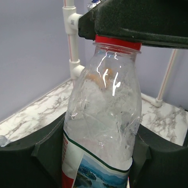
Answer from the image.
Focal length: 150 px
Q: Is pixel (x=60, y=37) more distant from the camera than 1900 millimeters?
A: no
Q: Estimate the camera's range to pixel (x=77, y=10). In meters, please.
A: approximately 0.847 meters
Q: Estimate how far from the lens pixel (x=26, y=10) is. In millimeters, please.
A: approximately 627 millimeters
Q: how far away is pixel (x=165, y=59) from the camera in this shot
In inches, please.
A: approximately 29.7 inches
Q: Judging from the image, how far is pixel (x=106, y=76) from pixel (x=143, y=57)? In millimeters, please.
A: approximately 801 millimeters
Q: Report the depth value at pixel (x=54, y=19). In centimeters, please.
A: approximately 75.1 centimeters
